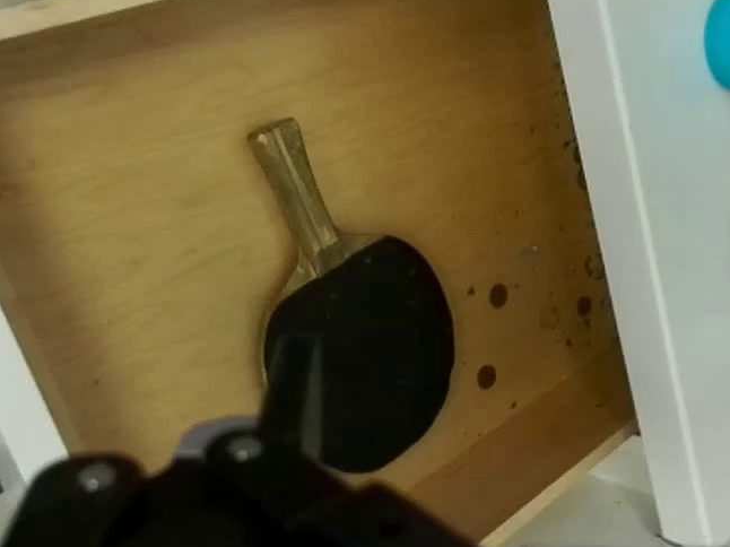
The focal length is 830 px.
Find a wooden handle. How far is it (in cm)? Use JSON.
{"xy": [280, 153], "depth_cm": 50.8}
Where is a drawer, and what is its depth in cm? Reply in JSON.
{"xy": [40, 122], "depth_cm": 44.5}
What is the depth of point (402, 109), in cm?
58.5
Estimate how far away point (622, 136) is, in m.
0.479
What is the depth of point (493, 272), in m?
0.651
